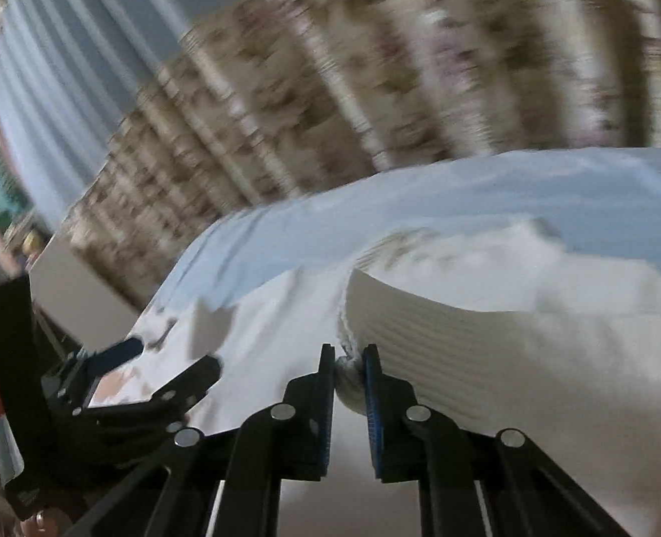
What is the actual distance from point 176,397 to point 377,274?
19.4cm

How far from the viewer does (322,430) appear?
7.4 cm

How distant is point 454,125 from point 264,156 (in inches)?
15.65

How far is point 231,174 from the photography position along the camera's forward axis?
0.772m

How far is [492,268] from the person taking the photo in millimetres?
213

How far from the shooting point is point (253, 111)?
1.840 ft

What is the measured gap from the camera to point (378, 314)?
143 millimetres

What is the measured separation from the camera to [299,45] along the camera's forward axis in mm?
530

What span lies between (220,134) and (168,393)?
709 millimetres

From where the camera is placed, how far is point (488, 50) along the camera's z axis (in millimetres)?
321

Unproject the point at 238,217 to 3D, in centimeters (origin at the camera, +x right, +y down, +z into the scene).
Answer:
(-17.8, -9.9, 57.2)

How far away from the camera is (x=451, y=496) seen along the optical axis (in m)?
0.046

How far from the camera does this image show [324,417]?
79mm

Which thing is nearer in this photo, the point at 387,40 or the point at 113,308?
the point at 387,40

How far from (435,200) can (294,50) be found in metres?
0.491

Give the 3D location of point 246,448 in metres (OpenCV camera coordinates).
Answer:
(-0.020, 0.043, 0.063)

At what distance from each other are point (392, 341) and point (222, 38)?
648 mm

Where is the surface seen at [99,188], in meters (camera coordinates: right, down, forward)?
(-1.174, -0.412, 1.201)

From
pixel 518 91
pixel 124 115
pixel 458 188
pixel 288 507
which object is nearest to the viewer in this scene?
pixel 288 507

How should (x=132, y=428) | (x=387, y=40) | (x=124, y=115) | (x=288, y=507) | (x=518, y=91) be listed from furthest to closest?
(x=124, y=115) > (x=387, y=40) > (x=518, y=91) > (x=288, y=507) > (x=132, y=428)

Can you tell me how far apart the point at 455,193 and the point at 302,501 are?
0.314 metres

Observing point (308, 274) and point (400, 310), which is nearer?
point (400, 310)

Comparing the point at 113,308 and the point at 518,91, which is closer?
the point at 518,91
